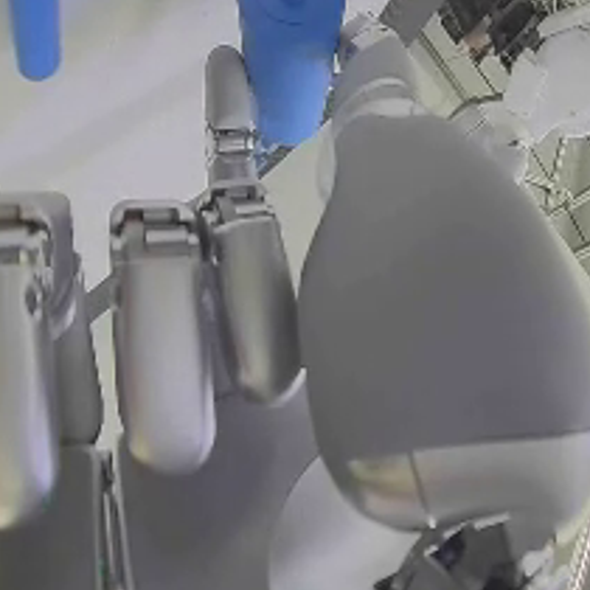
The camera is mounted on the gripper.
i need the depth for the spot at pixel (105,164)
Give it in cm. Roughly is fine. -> Estimated at 19 cm.
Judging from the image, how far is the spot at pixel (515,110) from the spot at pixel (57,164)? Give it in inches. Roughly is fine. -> About 16 in.
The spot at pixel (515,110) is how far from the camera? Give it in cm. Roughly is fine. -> Approximately 33 cm.
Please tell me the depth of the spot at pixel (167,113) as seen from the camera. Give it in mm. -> That's 194 mm.
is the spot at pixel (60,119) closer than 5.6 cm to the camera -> no
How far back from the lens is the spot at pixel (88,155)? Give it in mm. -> It's about 169 mm away.
